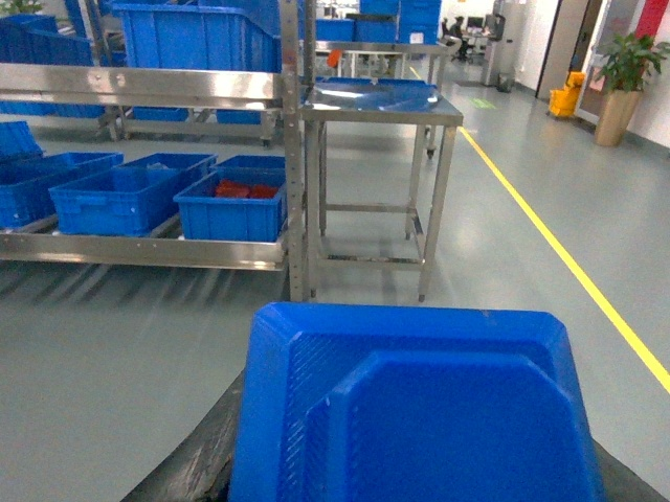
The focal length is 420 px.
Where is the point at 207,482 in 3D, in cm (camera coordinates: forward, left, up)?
(6.3, 2.1, -3.3)

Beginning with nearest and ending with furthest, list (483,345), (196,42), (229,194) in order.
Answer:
(483,345) < (196,42) < (229,194)

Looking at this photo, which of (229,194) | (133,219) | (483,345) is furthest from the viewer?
(229,194)

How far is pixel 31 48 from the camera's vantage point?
1.597 metres

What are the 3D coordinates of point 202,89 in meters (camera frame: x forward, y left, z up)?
(1.197, 0.406, 0.491)

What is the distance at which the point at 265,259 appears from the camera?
150.0 cm

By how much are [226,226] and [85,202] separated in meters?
0.504

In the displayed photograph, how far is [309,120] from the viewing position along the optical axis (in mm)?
1444

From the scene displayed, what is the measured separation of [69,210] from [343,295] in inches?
42.86

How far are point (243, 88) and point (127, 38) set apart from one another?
339 millimetres

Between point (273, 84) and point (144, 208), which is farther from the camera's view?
point (144, 208)

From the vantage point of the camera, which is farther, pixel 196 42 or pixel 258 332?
pixel 196 42

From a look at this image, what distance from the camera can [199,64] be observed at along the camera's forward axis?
1.183 m

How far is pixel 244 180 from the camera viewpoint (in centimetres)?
186.4

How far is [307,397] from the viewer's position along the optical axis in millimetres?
65

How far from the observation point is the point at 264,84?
119.3 centimetres

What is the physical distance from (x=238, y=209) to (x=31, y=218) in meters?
0.816

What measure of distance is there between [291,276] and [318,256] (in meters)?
0.142

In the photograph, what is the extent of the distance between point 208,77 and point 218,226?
0.495m

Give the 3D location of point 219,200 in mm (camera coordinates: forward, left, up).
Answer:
(1423, 424, 207)

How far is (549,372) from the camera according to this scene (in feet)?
0.212

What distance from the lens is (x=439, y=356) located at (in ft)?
0.204

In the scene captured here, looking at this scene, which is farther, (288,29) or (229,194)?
(229,194)
